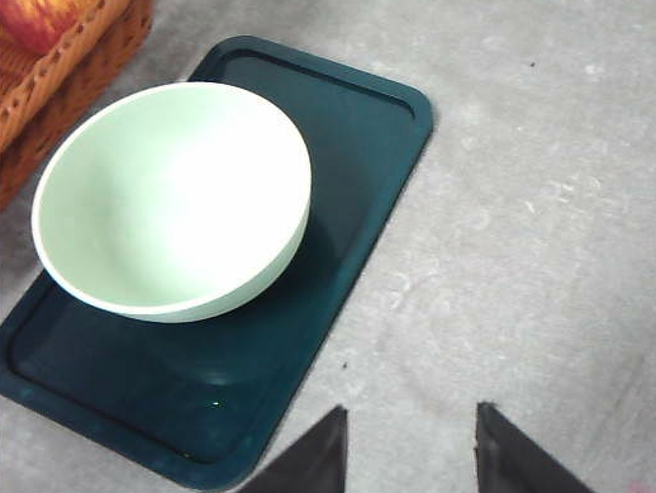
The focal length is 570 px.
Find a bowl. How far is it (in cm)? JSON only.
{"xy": [172, 202], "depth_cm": 33.3}
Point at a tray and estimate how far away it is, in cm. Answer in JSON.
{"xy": [189, 398], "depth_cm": 29.8}
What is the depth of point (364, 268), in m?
0.329
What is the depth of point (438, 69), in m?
0.390
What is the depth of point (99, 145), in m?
0.304
